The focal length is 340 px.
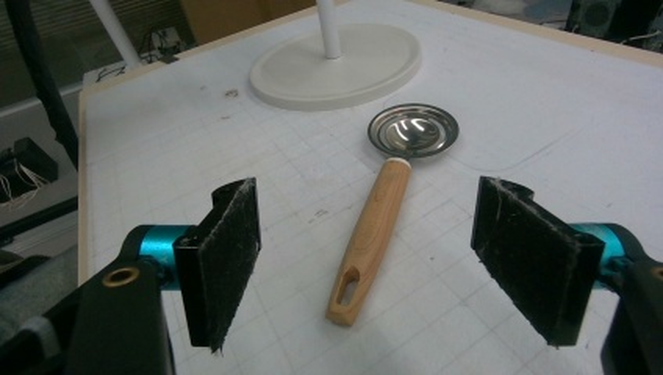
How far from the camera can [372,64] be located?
1.237ft

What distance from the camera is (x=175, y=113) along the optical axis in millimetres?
394

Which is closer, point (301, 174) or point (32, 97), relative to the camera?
point (301, 174)

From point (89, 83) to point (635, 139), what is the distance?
8.311ft

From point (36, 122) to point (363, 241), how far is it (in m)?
2.592

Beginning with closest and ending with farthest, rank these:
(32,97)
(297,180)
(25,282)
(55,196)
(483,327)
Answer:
(483,327) < (297,180) < (25,282) < (55,196) < (32,97)

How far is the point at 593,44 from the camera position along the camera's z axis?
0.365 metres

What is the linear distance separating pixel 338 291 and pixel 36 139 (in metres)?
2.338

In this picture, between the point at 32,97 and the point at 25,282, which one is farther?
the point at 32,97

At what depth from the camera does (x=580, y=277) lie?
0.216 feet

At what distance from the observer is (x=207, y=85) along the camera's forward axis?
438mm

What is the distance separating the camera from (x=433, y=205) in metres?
0.232

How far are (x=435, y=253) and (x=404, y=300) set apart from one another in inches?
1.44

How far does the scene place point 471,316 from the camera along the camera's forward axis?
17.5cm

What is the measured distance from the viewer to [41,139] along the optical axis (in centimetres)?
184.4

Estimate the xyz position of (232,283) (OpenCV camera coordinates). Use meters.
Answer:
(-0.025, 0.024, 0.084)

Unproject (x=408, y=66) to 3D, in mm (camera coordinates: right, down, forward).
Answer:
(83, -130, 361)
